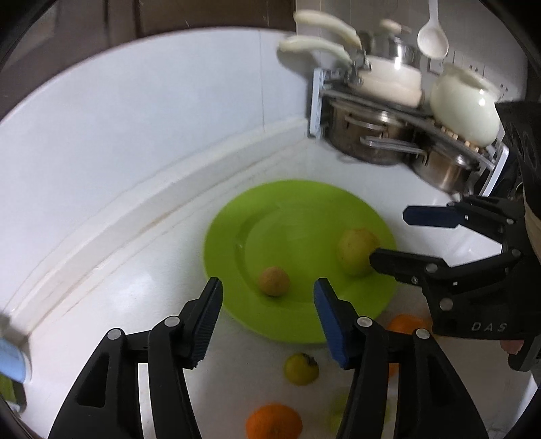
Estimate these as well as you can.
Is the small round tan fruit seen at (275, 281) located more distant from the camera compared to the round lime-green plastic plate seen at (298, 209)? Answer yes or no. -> No.
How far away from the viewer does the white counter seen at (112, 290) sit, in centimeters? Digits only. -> 19.6
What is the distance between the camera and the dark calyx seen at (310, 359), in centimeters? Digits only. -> 13.8
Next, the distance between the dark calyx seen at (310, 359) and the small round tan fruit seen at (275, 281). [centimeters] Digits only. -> 7.6
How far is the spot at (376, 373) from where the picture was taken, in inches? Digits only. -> 1.9
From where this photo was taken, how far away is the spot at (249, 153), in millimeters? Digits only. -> 342
